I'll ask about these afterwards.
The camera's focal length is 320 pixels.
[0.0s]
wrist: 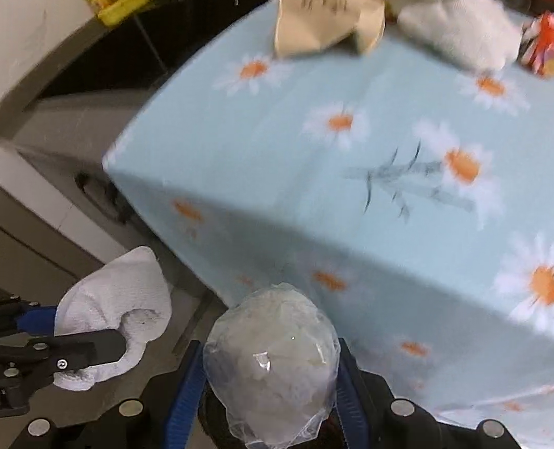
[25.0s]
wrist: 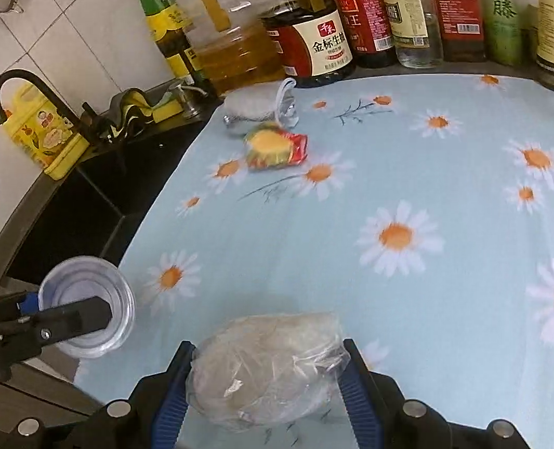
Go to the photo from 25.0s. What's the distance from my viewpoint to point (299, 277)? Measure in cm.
21.7 cm
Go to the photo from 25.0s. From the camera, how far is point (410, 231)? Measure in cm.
20.9 cm
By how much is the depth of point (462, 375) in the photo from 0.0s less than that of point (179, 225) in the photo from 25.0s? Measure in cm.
10.3 cm
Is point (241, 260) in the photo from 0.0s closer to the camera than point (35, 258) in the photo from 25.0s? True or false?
True
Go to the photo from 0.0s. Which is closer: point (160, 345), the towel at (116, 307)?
The towel at (116, 307)
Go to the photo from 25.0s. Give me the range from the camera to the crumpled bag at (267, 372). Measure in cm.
8.6 cm
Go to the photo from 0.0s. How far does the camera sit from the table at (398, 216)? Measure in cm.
14.4 cm
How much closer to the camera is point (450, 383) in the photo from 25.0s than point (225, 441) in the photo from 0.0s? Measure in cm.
25.3 cm
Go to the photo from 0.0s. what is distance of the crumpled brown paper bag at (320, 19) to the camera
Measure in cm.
20.2 cm
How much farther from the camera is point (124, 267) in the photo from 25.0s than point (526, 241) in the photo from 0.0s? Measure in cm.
17.3 cm
